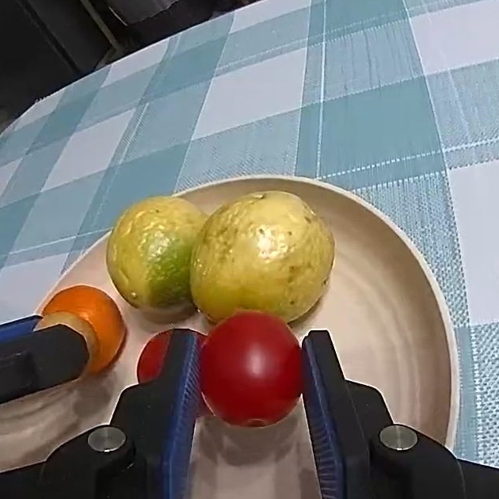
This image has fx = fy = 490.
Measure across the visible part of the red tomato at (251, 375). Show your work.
Actual size ~ 3.0 cm
Edges: (251, 310), (251, 426)
Size in pixels = 426 - 310 = 116 px
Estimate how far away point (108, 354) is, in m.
0.199
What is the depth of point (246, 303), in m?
0.155
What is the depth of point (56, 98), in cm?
51.5
